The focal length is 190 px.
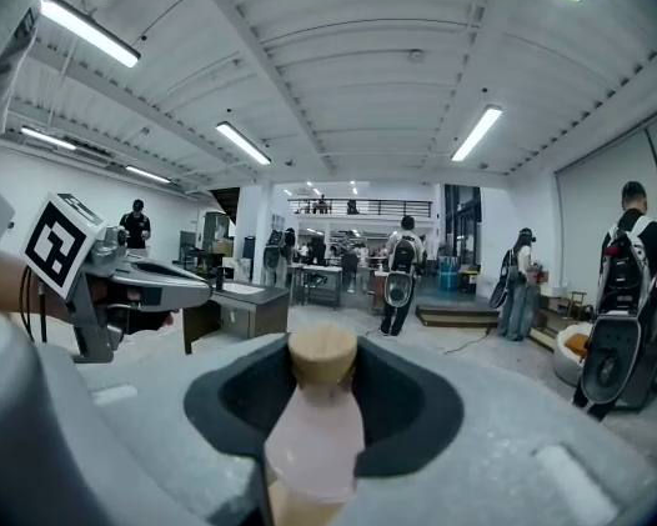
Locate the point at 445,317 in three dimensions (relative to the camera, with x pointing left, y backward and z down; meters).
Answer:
(-2.059, -3.031, 1.008)

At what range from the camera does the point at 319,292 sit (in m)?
4.27

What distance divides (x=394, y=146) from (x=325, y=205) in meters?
2.83

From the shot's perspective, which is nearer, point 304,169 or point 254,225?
point 304,169

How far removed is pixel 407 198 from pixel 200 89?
5506 millimetres

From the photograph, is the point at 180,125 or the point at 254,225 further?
the point at 254,225

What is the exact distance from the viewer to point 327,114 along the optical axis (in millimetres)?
2105

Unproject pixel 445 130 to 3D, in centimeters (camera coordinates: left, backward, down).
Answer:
(-171.8, -207.2, -185.5)

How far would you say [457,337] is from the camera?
2454 mm

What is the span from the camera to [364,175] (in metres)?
3.74

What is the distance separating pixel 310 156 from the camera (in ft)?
11.01

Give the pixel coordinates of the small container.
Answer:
[314, 439]

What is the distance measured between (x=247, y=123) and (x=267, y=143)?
626 mm

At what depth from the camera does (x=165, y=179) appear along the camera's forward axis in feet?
12.05

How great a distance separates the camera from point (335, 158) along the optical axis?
3395 mm

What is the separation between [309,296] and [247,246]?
7.017 feet

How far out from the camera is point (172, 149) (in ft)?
9.12

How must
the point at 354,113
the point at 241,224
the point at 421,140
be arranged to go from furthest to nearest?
the point at 241,224
the point at 421,140
the point at 354,113
